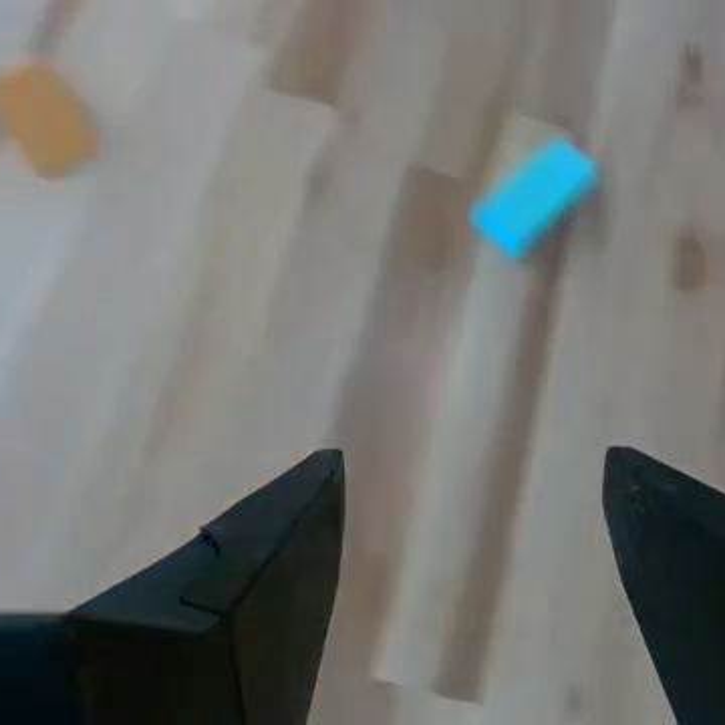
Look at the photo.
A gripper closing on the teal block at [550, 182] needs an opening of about 3.2 cm.
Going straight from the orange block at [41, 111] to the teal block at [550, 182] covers 23.1 cm.
